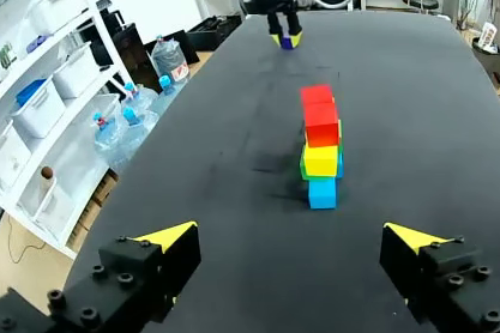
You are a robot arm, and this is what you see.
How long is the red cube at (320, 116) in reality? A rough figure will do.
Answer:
Approximately 4 centimetres
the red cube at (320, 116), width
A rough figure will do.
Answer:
Approximately 3 centimetres
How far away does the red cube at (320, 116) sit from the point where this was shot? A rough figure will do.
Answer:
Approximately 23 centimetres
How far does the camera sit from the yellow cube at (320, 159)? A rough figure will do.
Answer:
Approximately 24 centimetres
